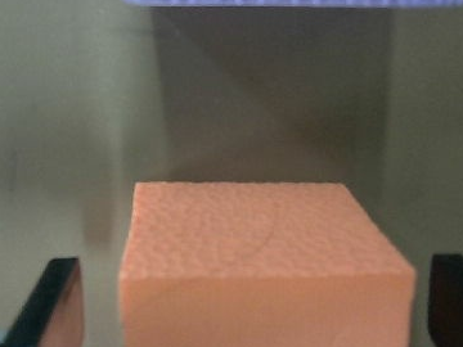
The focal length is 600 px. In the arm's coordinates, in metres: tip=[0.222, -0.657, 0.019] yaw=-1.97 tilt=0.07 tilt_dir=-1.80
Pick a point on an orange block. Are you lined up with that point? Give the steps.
Orange block: pixel (266, 294)
Spot straight below the gripper: (255, 271)
Offset right in the image ≈ -0.002 m
Offset up in the image ≈ 0.014 m, after correcting for the viewing angle (in raw pixels, the point is below the landing spot)
Image right, in the arm's axes = (cos(yaw), sin(yaw)) = (cos(-1.97), sin(-1.97)) = (-0.389, -0.921)
Image up, in the arm's axes = (-sin(yaw), cos(yaw)) = (0.921, -0.389)
Move = offset right × image right + offset up × image up = -0.002 × (-0.389, -0.921) + 0.014 × (0.921, -0.389) = (0.014, -0.004) m
Goal = tip + move = (0.222, -0.657) + (0.014, -0.004) = (0.236, -0.661) m
Distance to move = √(0.014² + (-0.004)²) = 0.015 m
Lined up (within 0.02 m)? 0.015 < 0.02, so yes
